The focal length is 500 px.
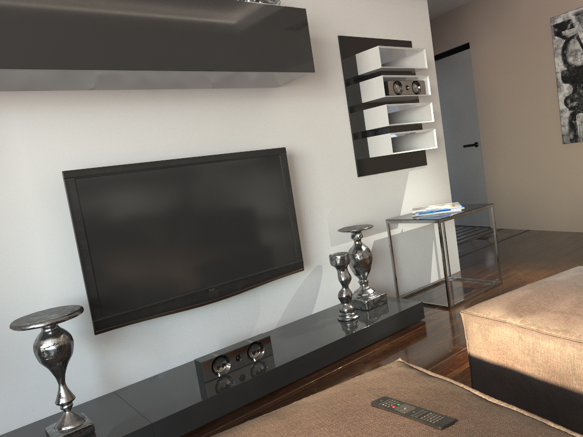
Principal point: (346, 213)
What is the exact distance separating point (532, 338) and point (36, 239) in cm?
196

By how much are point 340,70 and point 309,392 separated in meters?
1.97

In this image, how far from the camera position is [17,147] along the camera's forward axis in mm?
2042

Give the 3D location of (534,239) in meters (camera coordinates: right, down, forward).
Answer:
(1.78, 0.25, 4.75)

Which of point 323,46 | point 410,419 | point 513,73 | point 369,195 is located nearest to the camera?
point 410,419

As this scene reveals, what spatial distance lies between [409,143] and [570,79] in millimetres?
1976

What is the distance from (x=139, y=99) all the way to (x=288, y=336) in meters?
1.40

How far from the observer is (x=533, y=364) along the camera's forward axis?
5.18 ft

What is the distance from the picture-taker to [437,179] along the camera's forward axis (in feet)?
12.5

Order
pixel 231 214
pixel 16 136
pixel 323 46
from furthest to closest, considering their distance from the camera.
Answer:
pixel 323 46, pixel 231 214, pixel 16 136

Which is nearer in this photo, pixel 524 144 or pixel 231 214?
pixel 231 214

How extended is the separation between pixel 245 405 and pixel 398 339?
899mm

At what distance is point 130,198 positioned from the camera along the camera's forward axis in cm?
220

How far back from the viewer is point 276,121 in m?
2.87

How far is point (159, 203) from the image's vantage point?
89.9 inches

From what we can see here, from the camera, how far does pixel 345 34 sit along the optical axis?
10.6ft

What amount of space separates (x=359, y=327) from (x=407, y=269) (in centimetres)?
102

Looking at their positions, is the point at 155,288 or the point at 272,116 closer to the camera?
the point at 155,288

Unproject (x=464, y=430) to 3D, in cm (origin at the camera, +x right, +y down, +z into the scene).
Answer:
(23, 43, 100)

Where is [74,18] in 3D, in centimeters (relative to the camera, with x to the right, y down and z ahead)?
(-100, -72, 184)

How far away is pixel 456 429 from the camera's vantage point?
1002 mm

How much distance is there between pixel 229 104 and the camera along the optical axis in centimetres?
267

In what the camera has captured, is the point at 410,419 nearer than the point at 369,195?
Yes
